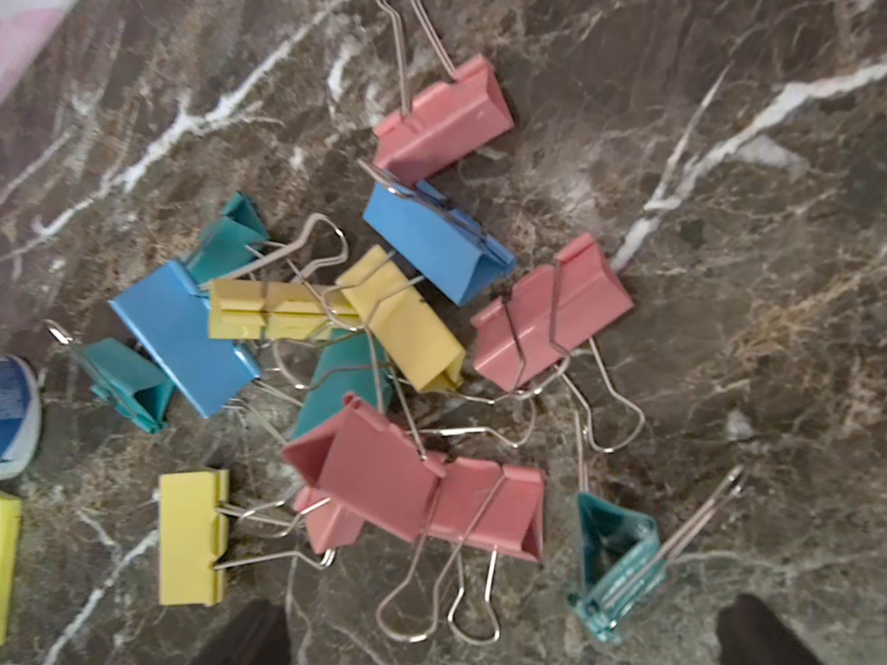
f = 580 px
Which way should the gripper move sideways to bump into the teal clip at pixel [238, 231], right or left, from the camera's view?
Left.
Counting pixel columns from the left edge, does the pink clip at pixel [577, 278] come after the middle column?
Yes.
To tow the teal clip at pixel [238, 231] closer to the centre of the photo, which side of it should the rope be tied to, right or left?
Right.
Two claims: the yellow binder clip at pixel [255, 310] is to the left of the pink clip at pixel [577, 278], or the yellow binder clip at pixel [255, 310] is to the right of the pink clip at pixel [577, 278], from the camera's view. Which direction appears in the false claim: left or right?
Right.
Should the gripper head left in the camera's view if it wants to get sideways closer to the yellow binder clip at pixel [255, 310]?
Yes.
